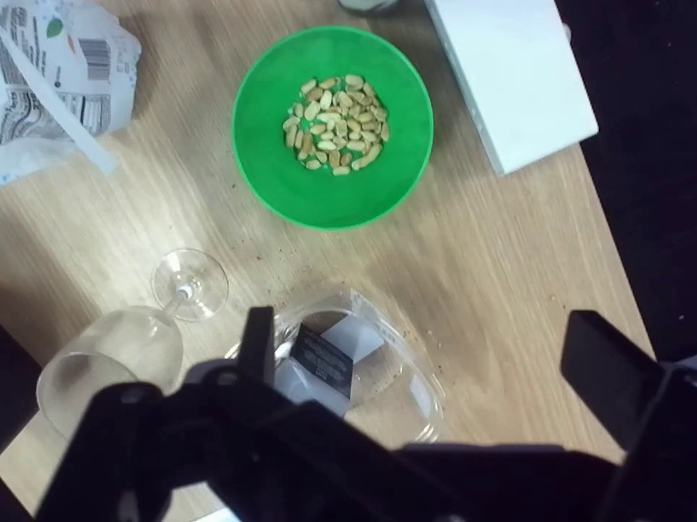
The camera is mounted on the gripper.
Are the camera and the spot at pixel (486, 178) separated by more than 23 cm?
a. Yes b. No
a.
